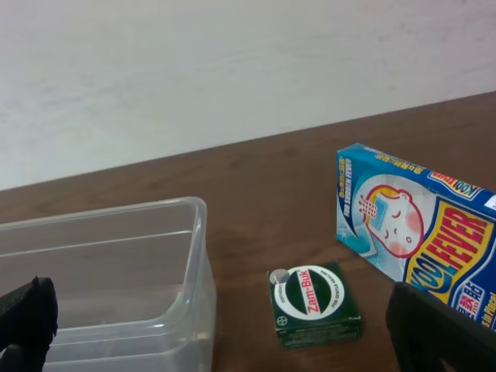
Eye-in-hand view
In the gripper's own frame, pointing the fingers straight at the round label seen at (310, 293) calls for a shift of 0.071 metres to the right and 0.121 metres down.
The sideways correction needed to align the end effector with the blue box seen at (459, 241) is 0.160 metres to the right.
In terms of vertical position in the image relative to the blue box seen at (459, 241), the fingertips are further down.
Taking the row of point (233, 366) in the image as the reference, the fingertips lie above it.
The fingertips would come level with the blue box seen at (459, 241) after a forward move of 0.118 metres.
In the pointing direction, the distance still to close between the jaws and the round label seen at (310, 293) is 0.137 metres.
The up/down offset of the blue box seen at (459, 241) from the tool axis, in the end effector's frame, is 0.057 metres down.
